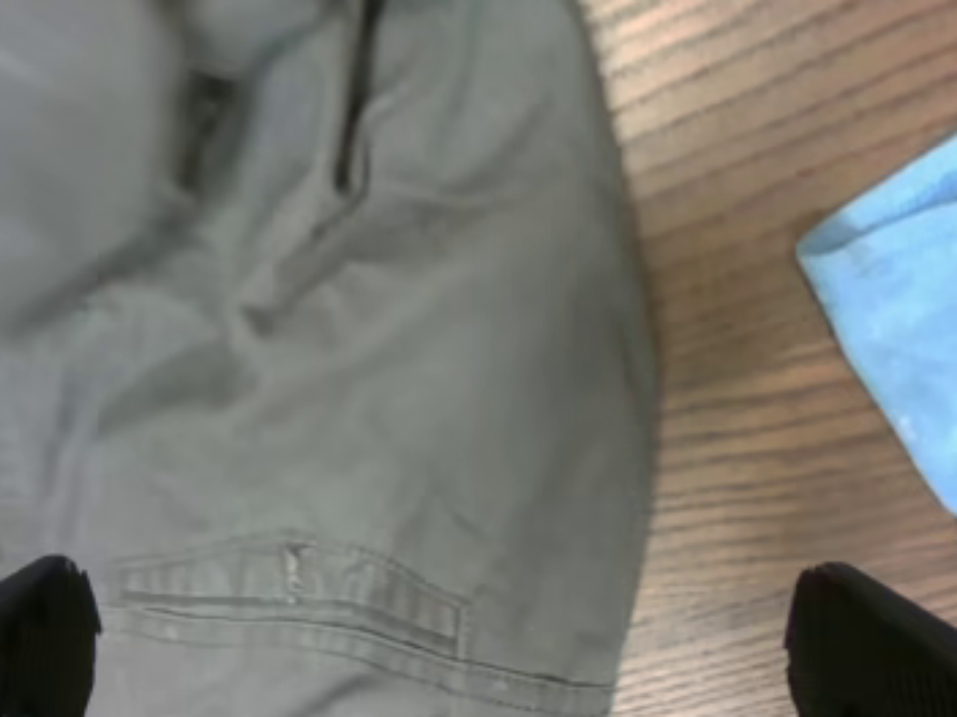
- Lateral offset, tool tip to the shorts near (121, 265)? Answer in millimetres.
- 118 mm to the left
- How far ahead of the fingertips is the shorts near (121, 265), measured along the gripper's pointing direction? Answer in millimetres.
- about 224 mm
